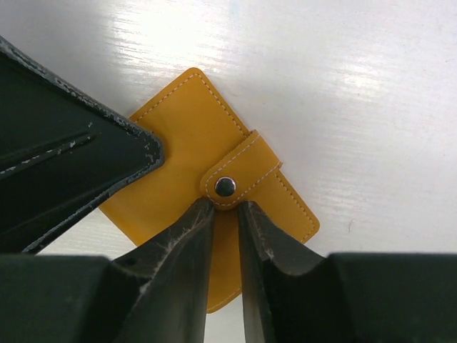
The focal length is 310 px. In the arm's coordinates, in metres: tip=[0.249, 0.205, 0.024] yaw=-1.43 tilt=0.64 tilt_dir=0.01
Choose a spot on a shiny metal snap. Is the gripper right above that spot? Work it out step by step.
Shiny metal snap: pixel (226, 184)
Going straight down, the gripper lands at: (225, 207)
Error right in the picture ≈ 0.001 m
Error up in the picture ≈ 0.012 m
Picture right, in the arm's axes = (cos(yaw), sin(yaw)) = (cos(-1.43), sin(-1.43)) = (0.140, -0.990)
Picture up, in the arm's axes = (-sin(yaw), cos(yaw)) = (0.990, 0.140)
Move = error right × picture right + error up × picture up = 0.001 × (0.140, -0.990) + 0.012 × (0.990, 0.140) = (0.012, 0.001) m
Target = tip + move = (0.249, 0.205) + (0.012, 0.001) = (0.261, 0.206) m
Distance to move = √(0.012² + 0.001²) = 0.012 m
Lined up (within 0.02 m)? 0.012 < 0.02, so yes
